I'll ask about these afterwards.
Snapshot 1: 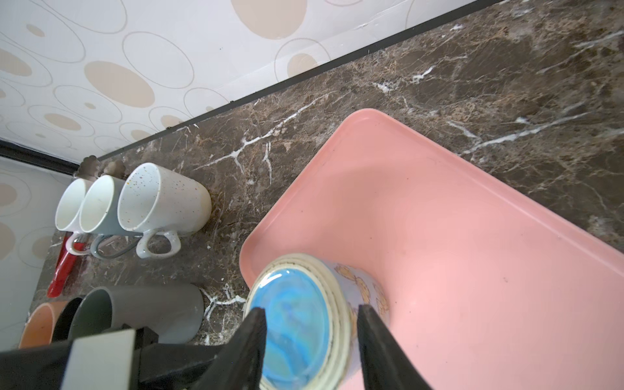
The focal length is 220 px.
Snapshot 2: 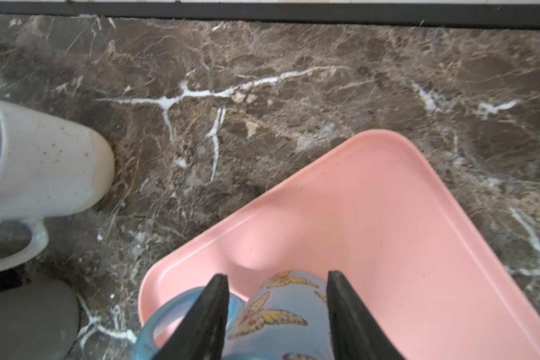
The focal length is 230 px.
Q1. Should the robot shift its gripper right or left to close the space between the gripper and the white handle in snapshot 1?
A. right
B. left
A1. B.

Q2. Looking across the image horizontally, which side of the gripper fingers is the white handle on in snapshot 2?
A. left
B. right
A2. A.

